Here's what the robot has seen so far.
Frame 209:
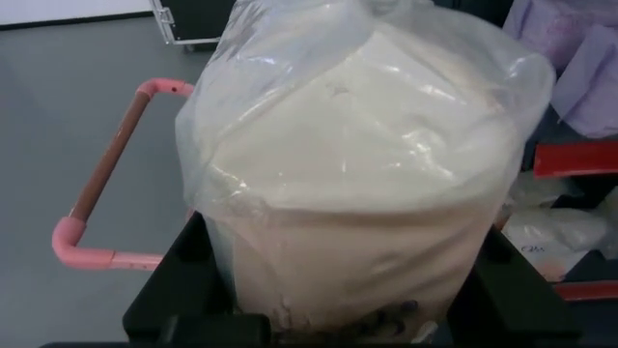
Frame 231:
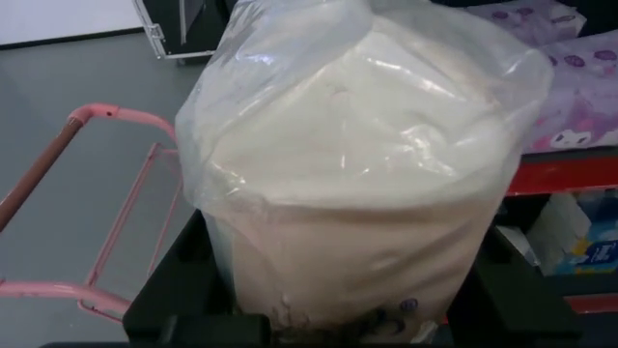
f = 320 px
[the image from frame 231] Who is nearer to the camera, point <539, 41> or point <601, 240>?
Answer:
Closer: point <539, 41>
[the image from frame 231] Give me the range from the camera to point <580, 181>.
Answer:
Somewhere near 0.365 meters.
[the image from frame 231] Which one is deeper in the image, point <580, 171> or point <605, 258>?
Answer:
My answer is point <605, 258>.
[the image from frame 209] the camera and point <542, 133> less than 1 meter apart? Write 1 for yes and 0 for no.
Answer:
1
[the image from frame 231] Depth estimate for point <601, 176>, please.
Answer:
Its depth is about 0.363 meters.
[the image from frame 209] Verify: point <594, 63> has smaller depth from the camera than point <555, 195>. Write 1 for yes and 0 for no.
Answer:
1
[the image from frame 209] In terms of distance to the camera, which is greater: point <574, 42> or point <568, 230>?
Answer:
That's point <568, 230>.
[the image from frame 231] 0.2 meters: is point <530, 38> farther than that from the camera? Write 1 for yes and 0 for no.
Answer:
1
